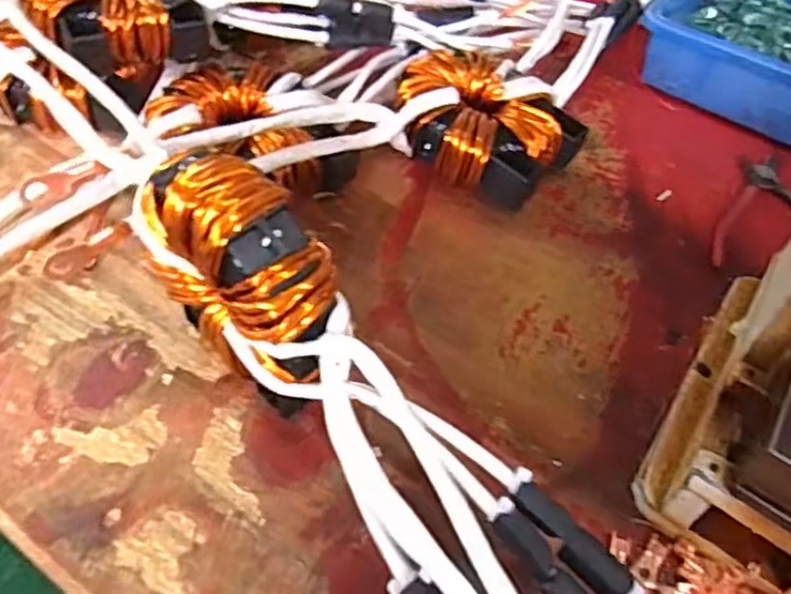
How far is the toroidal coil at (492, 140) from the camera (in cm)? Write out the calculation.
Endpoints: (404, 68), (561, 169)
Actual size ≈ 15.4 cm
Size in pixels = √((561 - 404)² + (169 - 68)²) = 187 px
Focal length ≈ 690 px
Depth = focal length × actual size / size in pixels = 690 × 15.4 / 187 = 56.8 cm
